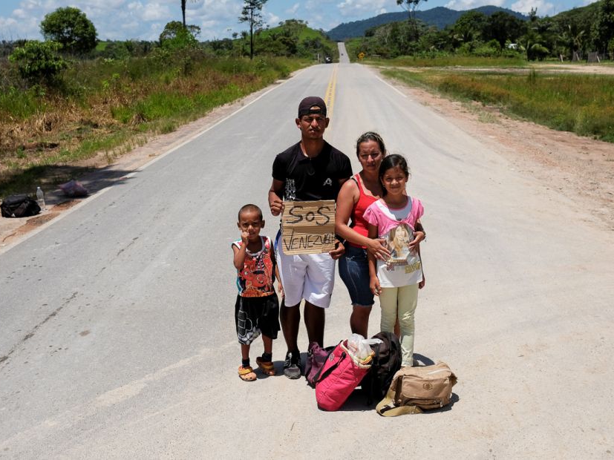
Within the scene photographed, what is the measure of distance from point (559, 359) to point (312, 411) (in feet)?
6.25

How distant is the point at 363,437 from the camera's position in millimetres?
3473

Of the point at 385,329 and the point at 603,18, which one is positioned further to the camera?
the point at 603,18

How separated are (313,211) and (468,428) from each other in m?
1.67

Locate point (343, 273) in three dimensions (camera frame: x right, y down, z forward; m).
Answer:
(0.25, 0.30, 3.98)

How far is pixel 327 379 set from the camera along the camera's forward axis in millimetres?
3812

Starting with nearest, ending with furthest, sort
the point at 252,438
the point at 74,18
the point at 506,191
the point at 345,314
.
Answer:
1. the point at 252,438
2. the point at 345,314
3. the point at 506,191
4. the point at 74,18

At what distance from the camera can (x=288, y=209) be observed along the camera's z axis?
380 cm

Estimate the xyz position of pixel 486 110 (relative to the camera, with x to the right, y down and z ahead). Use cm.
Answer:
(681, -455, 2162)

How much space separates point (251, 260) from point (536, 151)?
434 inches

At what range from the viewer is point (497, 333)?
4.71 metres

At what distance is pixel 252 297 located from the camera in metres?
4.07

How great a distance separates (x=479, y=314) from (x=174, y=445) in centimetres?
290

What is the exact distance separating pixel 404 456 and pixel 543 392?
1193mm

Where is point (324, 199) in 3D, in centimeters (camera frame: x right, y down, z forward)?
(12, -21, 393)

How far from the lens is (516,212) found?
27.0 ft

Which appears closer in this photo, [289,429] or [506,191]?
[289,429]

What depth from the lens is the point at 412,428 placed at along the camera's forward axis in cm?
355

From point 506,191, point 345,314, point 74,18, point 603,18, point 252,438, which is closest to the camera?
point 252,438

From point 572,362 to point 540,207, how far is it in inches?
188

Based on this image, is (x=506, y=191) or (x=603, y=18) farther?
(x=603, y=18)

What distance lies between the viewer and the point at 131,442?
11.5 ft

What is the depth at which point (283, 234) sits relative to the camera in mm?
3797
